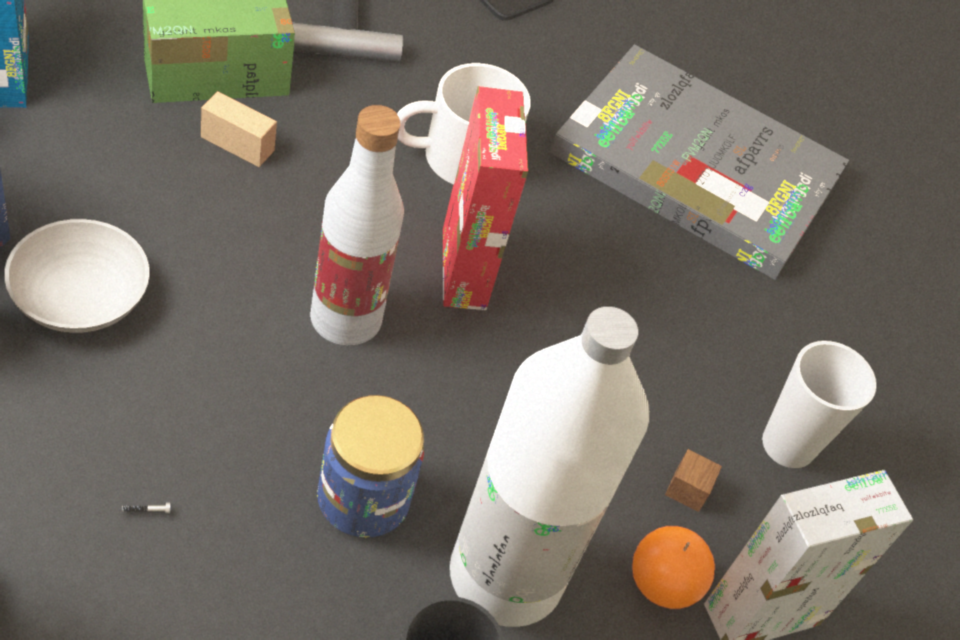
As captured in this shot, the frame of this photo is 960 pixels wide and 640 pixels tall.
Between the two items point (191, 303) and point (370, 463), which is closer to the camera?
point (370, 463)

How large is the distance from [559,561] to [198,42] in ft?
1.907

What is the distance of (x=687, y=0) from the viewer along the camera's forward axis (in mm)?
1481

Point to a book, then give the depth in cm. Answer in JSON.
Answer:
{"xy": [700, 159], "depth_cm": 129.6}

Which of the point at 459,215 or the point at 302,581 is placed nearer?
the point at 302,581

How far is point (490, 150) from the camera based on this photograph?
1.039 meters

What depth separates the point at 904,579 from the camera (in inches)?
42.68

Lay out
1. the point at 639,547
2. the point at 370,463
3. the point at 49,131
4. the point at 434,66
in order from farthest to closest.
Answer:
1. the point at 434,66
2. the point at 49,131
3. the point at 639,547
4. the point at 370,463

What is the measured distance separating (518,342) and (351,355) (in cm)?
14.4

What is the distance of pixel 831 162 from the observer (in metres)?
1.326

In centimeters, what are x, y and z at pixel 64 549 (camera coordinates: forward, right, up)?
(97.2, -29.7, -16.4)

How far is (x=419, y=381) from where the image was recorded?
111.5cm

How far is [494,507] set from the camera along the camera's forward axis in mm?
897

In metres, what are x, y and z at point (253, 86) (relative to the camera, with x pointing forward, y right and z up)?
(1.263, -0.210, 0.217)

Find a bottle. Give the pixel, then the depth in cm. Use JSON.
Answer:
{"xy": [551, 470], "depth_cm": 82.8}

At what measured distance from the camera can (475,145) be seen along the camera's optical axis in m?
1.062

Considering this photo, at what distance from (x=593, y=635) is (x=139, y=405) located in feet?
1.275

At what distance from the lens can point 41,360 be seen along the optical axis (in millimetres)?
1063

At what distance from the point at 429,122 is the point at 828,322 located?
0.416 meters
